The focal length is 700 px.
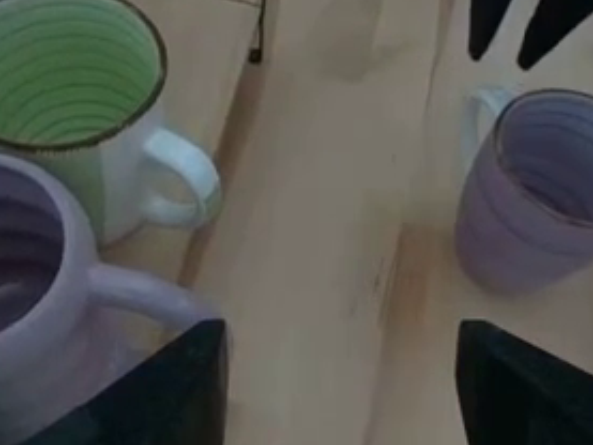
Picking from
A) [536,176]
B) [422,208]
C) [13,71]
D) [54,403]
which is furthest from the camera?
[422,208]

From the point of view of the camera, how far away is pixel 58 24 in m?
0.30

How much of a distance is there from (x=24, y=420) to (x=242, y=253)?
185mm

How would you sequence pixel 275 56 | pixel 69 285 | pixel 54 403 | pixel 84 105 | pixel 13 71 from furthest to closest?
pixel 275 56
pixel 84 105
pixel 13 71
pixel 54 403
pixel 69 285

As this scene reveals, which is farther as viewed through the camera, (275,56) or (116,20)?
(275,56)

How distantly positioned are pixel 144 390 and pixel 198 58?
1.211 ft

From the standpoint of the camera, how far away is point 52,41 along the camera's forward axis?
0.30 m

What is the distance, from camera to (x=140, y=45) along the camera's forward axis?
0.29 metres

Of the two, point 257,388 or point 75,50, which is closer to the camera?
point 75,50

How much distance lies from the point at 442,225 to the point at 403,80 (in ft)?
0.40

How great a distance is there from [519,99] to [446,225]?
102mm

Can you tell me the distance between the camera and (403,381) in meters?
0.39

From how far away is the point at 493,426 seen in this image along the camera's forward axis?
0.09 m

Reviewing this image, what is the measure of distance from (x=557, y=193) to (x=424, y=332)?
0.11 m

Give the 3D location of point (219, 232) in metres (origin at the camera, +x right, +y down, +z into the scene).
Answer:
(-0.047, 0.006, 0.418)

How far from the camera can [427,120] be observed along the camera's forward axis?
48.5 centimetres

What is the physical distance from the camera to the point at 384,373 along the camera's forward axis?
15.17 inches

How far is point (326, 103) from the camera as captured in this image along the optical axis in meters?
0.48

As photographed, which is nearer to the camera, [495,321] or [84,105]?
[84,105]

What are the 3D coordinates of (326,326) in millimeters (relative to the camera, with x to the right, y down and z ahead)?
(17, 59, 395)

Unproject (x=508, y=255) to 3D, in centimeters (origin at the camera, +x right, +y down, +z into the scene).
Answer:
(11.7, 1.8, 38.2)

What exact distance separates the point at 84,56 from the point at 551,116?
0.25 meters

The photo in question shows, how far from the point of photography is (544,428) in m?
0.08
